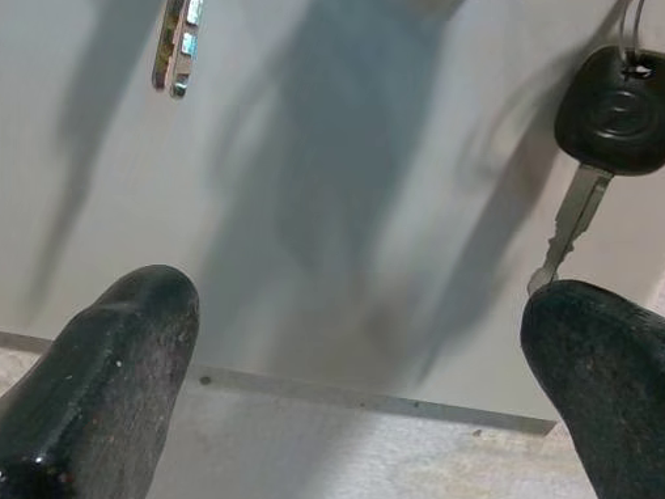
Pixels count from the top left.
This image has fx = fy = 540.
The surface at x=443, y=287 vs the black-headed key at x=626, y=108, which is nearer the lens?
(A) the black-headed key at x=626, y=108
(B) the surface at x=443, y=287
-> (A)
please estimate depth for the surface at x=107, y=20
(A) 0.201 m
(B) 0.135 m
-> (B)
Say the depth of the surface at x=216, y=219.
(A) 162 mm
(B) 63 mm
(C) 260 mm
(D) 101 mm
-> (A)
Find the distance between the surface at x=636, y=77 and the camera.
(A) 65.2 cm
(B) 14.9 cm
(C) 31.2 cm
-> (B)
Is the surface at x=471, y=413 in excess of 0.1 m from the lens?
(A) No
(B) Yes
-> (B)
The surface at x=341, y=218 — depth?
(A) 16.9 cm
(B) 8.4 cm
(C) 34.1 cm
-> (A)
